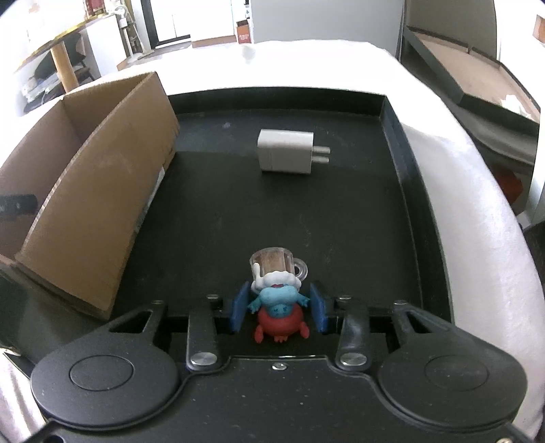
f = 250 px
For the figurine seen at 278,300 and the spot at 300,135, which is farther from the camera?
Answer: Out of the figurine seen at 278,300 and the spot at 300,135, the one further from the camera is the spot at 300,135.
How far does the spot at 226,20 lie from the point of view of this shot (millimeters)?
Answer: The depth of the spot at 226,20 is 1879mm.
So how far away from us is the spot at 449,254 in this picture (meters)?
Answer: The z-distance from the camera to the spot at 449,254 is 0.167m.
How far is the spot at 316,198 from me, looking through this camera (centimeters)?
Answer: The camera is separated from the spot at 316,198 by 20.4cm.
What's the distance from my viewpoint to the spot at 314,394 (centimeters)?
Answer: Measured from the camera, the spot at 314,394 is 4.5cm away.
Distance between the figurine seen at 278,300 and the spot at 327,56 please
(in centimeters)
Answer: The distance separating the figurine seen at 278,300 and the spot at 327,56 is roughly 50.1cm.
